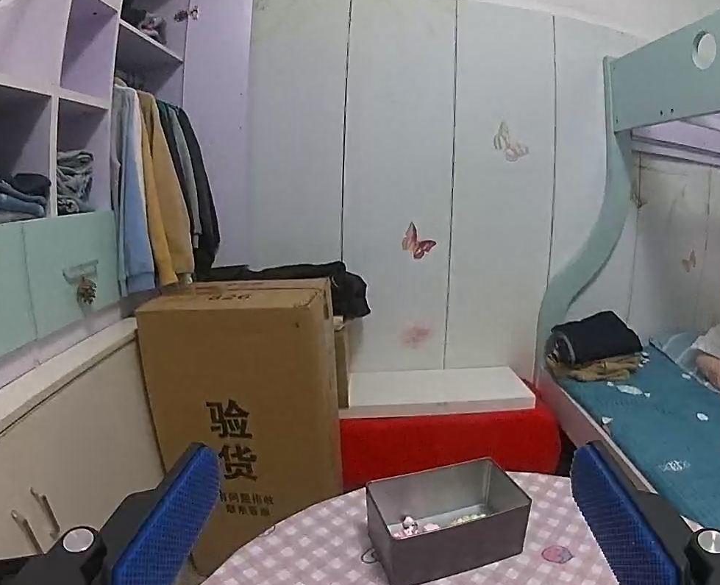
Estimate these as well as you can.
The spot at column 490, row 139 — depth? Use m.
1.581 m.

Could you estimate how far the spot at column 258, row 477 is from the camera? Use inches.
41.5 in.

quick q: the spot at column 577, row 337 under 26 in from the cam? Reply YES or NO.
NO.

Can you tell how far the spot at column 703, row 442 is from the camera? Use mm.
957 mm.

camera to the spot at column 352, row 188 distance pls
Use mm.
1627 mm.

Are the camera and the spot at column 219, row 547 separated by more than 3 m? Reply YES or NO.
NO.

